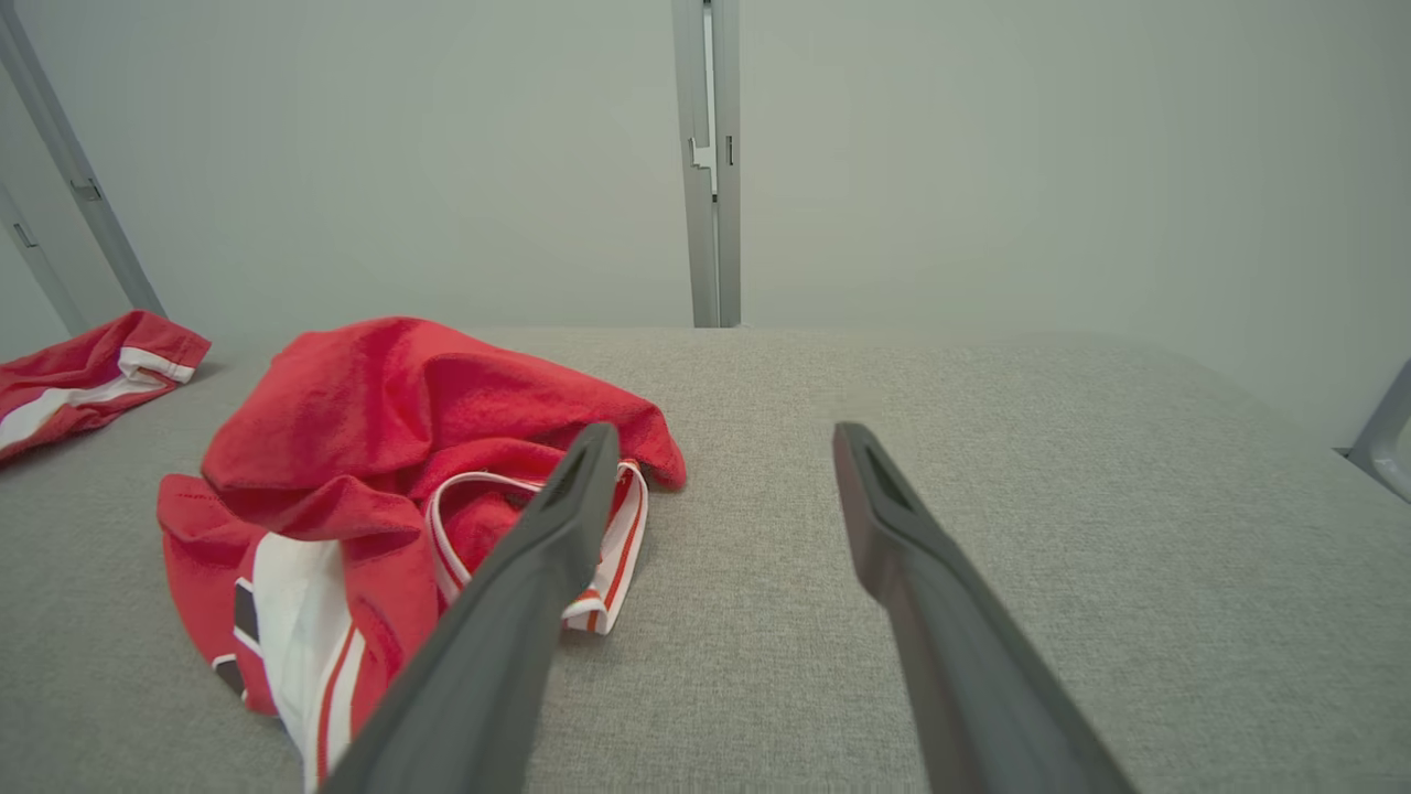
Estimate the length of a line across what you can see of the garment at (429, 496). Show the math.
Real size ~ 21.2 cm
Edge pixels: (185, 626), (627, 392)
Size in pixels = sqrt((627 - 185)**2 + (626 - 392)**2) = 500 px
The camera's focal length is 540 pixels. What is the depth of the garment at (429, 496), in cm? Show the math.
Depth = focal length * real size / size in pixels = 540 * 21.2 / 500 = 22.9 cm
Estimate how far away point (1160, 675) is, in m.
0.206
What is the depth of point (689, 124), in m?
0.646
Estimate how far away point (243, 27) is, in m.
0.634
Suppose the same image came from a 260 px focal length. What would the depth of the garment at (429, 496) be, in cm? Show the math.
Depth = focal length * real size / size in pixels = 260 * 21.2 / 500 = 11.0 cm
